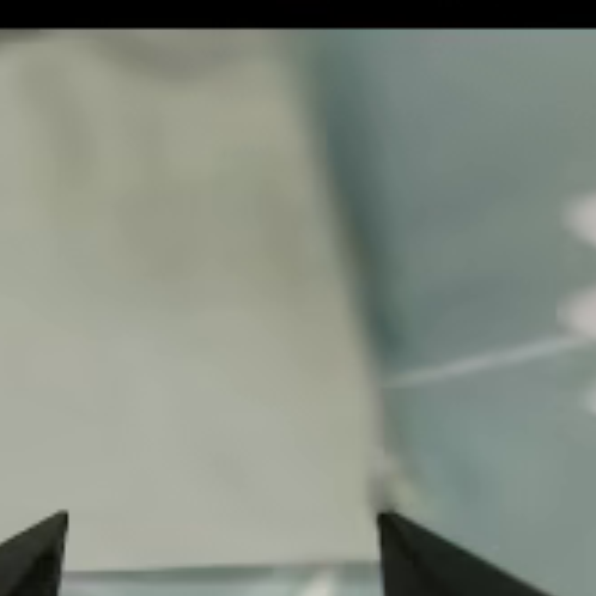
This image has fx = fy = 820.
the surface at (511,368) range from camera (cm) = 19.2
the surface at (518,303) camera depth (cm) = 18.8
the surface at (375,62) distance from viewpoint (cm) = 19.1
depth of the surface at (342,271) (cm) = 20.5
